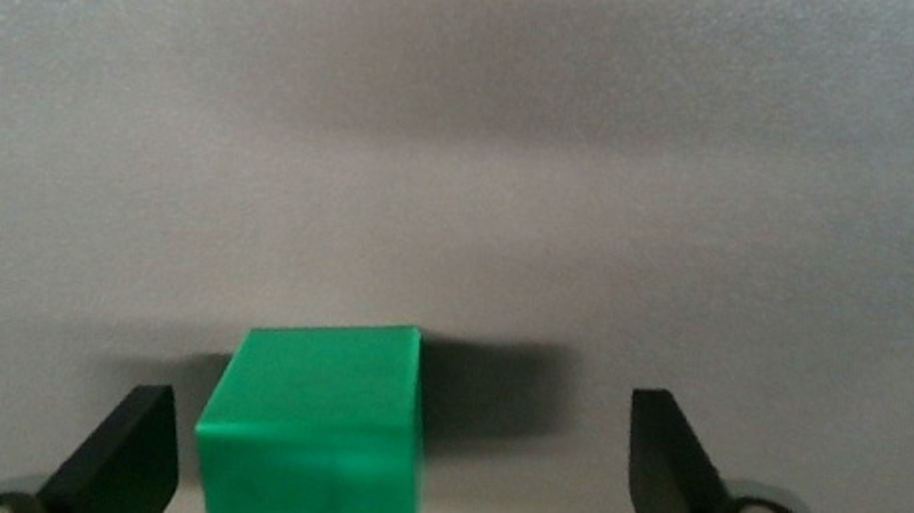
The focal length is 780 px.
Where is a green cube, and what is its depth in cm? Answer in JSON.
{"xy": [312, 418], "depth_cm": 12.7}
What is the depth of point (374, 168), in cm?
14.9
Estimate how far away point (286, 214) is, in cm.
15.1
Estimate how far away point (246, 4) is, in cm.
14.2
